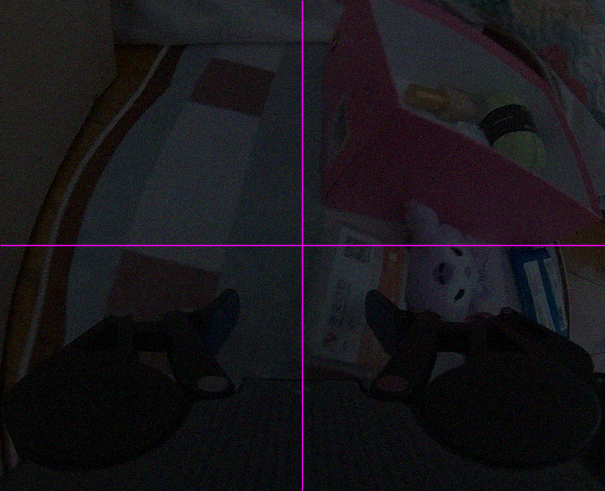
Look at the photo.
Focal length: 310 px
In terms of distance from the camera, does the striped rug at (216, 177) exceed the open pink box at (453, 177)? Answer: yes
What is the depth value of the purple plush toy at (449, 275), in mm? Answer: 197
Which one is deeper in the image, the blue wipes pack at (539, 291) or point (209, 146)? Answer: blue wipes pack at (539, 291)
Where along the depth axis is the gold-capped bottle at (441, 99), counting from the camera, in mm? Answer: 292
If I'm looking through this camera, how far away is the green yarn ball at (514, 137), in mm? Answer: 266
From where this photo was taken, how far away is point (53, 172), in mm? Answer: 163
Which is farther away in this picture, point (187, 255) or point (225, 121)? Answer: point (225, 121)
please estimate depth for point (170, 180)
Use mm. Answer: 197
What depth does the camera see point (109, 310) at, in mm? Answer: 156
